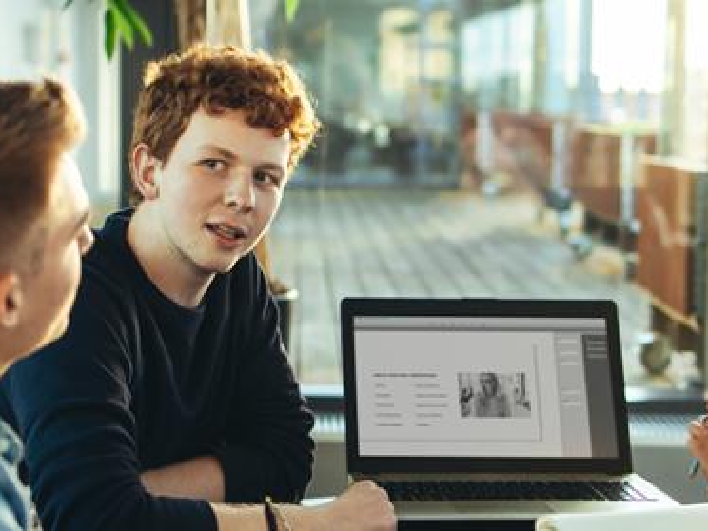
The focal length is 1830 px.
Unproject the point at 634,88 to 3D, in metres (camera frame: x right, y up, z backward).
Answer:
(0.77, 0.49, -5.11)

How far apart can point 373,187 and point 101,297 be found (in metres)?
3.22

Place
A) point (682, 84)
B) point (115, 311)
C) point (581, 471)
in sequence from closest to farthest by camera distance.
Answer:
point (115, 311), point (581, 471), point (682, 84)

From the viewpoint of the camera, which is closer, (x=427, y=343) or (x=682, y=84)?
(x=427, y=343)

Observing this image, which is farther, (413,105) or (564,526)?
(413,105)

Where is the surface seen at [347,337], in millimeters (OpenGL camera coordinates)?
(-9, -97, -2470)

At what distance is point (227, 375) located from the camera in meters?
2.30

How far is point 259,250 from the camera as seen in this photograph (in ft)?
15.6

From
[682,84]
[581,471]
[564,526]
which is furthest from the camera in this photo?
[682,84]

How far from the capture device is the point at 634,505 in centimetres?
229

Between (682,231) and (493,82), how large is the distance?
67 cm

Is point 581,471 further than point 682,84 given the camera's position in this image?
No

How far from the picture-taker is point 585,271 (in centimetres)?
535

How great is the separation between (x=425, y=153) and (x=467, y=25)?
39 cm

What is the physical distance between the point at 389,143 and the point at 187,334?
3.10m

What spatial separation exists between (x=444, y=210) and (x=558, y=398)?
114 inches

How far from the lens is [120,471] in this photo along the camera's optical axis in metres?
1.92

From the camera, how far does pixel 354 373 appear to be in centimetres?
246

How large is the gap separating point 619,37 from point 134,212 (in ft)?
10.1

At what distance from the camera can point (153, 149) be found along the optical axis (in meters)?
2.18

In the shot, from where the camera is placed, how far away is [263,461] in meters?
2.26

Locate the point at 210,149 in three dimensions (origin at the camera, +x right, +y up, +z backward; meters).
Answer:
(-0.17, 0.14, -2.13)

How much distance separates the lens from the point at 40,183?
127cm
